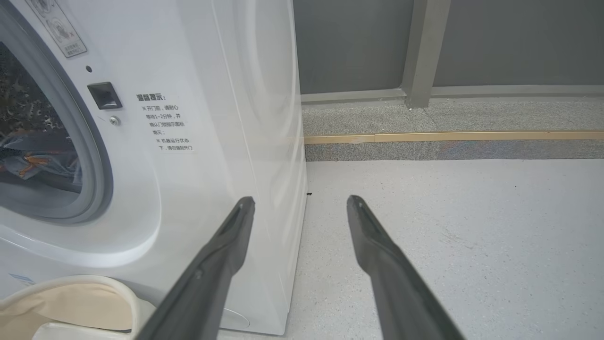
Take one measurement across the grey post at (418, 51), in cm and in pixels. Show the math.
True size ≈ 12.5 cm
Opposite edges: (407, 49), (439, 55)
Size in the image = √((439 − 407)² + (55 − 49)²) = 33 px
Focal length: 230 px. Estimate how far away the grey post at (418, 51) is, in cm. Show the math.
Depth = focal length × true size ÷ size in the image = 230 × 12.5 ÷ 33 = 87.1 cm
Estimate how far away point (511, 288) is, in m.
0.486
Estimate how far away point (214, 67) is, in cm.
18.0
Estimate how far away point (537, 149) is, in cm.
81.5
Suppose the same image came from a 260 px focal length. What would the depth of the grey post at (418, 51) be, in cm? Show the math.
Depth = focal length × true size ÷ size in the image = 260 × 12.5 ÷ 33 = 98.5 cm
